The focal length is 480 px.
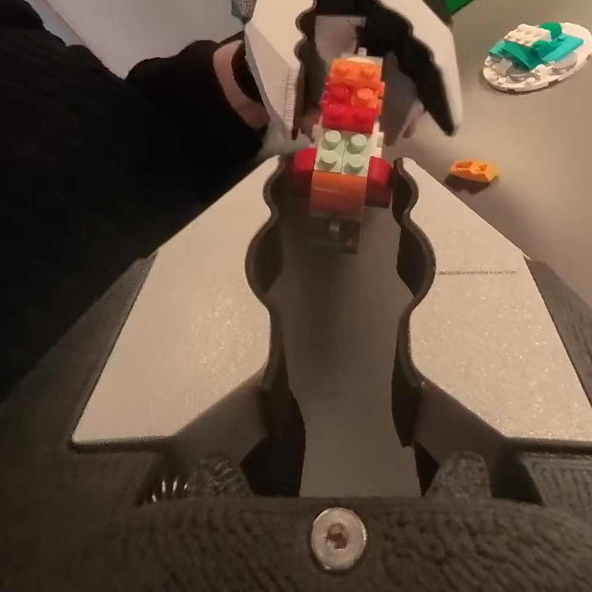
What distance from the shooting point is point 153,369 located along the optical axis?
0.079m

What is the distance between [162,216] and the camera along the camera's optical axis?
0.299 metres

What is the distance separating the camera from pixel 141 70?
349 mm

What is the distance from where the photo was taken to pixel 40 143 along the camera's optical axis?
231 mm

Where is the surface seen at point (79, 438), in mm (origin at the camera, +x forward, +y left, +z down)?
(72, 28, 17)

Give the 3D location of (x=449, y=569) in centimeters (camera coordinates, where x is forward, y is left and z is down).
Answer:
(5.3, -1.6, 2.6)

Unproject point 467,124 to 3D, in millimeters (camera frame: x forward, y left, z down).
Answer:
(265, -103, -104)

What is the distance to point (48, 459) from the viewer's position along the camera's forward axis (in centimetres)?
7.0

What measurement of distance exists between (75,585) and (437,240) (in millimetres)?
75

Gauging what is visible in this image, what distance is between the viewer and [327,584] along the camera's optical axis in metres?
0.053

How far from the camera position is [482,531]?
0.179ft

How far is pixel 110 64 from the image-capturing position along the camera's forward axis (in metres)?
2.965

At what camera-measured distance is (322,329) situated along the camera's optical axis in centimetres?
24.1
